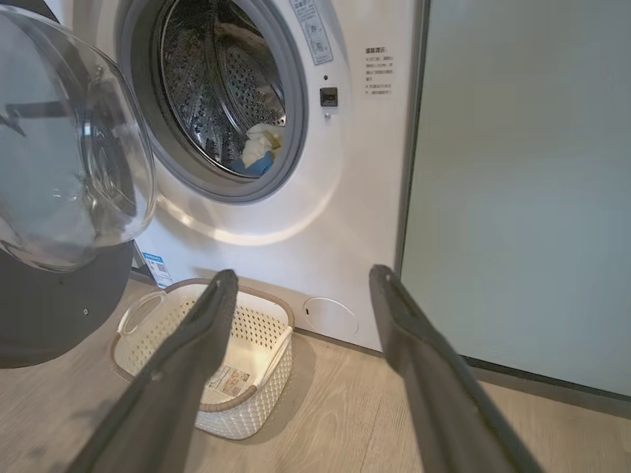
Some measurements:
depth at the washing machine at (339, 196) = 45 centimeters
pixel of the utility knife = not in frame
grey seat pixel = no grey seat visible
